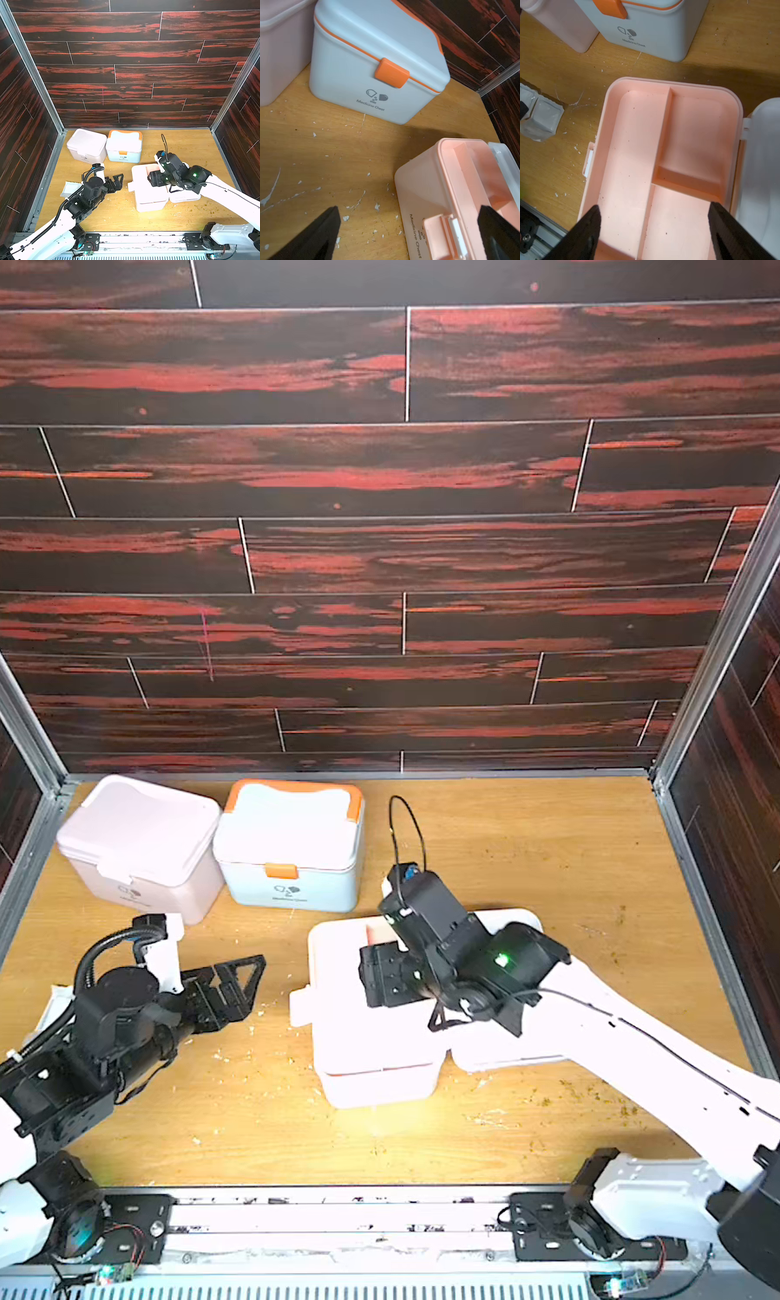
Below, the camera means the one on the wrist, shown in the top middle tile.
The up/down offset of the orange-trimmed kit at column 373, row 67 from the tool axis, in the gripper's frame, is 7 centimetres up.
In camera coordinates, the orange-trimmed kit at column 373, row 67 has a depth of 21 centimetres.
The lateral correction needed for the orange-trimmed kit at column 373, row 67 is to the left.
